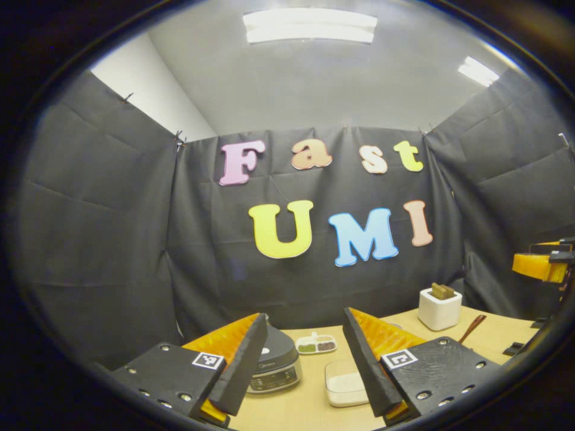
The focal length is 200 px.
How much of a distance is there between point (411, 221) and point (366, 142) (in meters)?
0.682

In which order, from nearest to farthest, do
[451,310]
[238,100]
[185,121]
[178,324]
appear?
[451,310], [178,324], [185,121], [238,100]

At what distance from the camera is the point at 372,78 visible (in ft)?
5.523

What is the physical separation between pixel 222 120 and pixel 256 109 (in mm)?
667

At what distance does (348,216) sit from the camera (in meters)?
1.012

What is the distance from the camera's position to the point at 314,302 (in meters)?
0.893

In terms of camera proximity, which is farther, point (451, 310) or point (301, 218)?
point (301, 218)

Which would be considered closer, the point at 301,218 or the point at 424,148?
the point at 301,218

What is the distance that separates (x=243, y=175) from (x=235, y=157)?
7.19 inches

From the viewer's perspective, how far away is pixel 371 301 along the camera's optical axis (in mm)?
864

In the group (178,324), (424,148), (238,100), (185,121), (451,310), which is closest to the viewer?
(451,310)

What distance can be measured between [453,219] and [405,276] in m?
0.529

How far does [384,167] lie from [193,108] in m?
2.778

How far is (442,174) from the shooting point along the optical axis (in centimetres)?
99.1

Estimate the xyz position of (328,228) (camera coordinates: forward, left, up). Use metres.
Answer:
(1.003, -0.219, -0.079)

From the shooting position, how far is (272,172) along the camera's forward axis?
1135 mm

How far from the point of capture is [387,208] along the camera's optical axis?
1.003 meters

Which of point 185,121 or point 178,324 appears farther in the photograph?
point 185,121

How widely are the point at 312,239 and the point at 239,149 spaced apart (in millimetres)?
826

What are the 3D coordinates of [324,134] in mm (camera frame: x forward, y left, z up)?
(1217, -252, 645)

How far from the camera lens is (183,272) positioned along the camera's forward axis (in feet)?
3.131

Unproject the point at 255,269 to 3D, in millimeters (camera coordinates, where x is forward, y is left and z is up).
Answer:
(962, 173, -319)

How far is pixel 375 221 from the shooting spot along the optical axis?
0.984 m
